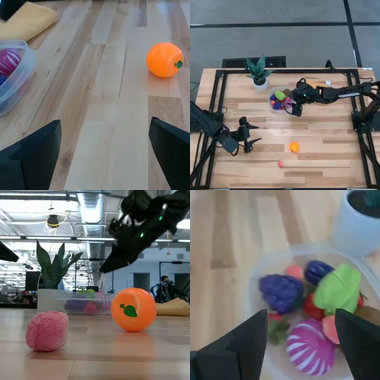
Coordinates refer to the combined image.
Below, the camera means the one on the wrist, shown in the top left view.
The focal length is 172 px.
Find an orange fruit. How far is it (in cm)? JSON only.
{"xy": [165, 59], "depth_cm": 26.1}
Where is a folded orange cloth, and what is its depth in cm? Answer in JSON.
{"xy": [18, 21], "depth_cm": 46.1}
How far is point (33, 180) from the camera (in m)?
0.07
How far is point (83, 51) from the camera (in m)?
0.37
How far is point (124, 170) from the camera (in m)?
0.20
